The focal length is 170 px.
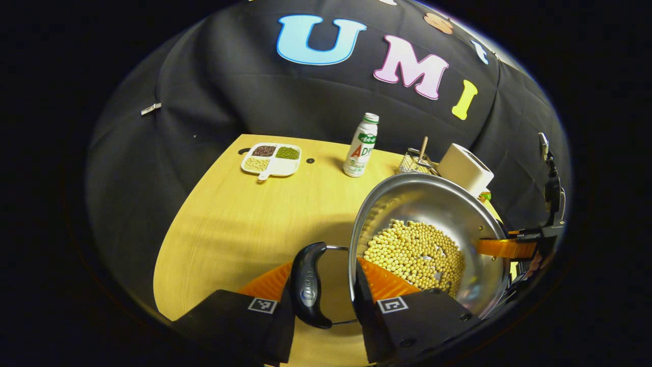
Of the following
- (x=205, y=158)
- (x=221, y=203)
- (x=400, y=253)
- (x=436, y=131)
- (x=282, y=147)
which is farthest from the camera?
(x=436, y=131)

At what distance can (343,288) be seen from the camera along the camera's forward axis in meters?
0.22

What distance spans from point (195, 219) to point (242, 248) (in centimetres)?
13.5

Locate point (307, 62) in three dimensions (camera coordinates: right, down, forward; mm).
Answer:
(-64, -493, 416)

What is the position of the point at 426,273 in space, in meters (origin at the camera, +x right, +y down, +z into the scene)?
(0.146, 0.144, 0.170)

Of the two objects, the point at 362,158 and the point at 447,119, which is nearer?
the point at 362,158

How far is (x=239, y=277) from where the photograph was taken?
0.20m

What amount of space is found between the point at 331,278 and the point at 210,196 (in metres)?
0.33

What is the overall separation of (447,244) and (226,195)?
18.32 inches

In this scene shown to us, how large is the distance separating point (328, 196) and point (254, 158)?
24.4 centimetres

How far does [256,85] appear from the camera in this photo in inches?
17.55

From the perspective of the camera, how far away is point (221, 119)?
495mm

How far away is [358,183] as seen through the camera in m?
0.46

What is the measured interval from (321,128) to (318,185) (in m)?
0.33

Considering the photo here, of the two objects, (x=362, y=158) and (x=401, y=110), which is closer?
(x=362, y=158)

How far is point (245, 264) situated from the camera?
0.729 ft

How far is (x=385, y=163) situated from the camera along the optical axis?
0.58 meters

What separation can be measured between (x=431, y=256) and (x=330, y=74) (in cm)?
66.5

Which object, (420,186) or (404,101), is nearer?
(420,186)

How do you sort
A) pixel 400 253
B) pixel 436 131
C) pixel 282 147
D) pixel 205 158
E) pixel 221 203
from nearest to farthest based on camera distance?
pixel 400 253 → pixel 221 203 → pixel 282 147 → pixel 205 158 → pixel 436 131

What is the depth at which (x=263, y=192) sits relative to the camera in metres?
0.36

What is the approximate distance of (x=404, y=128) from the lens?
0.65 metres

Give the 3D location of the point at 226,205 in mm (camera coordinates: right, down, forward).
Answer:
(-216, 49, 306)
